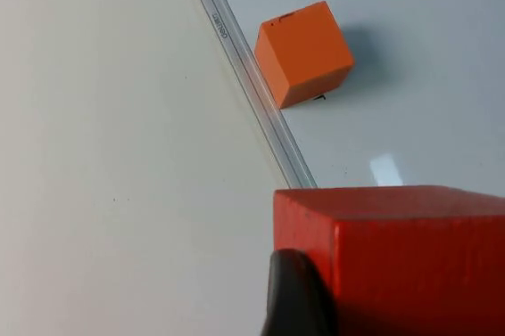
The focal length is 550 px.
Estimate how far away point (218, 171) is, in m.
0.402
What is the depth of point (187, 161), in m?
0.403
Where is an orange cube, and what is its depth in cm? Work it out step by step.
Position in the image: (303, 55)
Edges: (262, 72), (342, 36)
Span in pixels = sqrt((342 - 262)^2 + (72 - 36)^2) = 88 px
True span ≈ 6.5 cm
Distance = focal length * true span / span in pixels = 550 * 6.5 / 88 = 40.6 cm
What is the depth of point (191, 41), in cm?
43.2
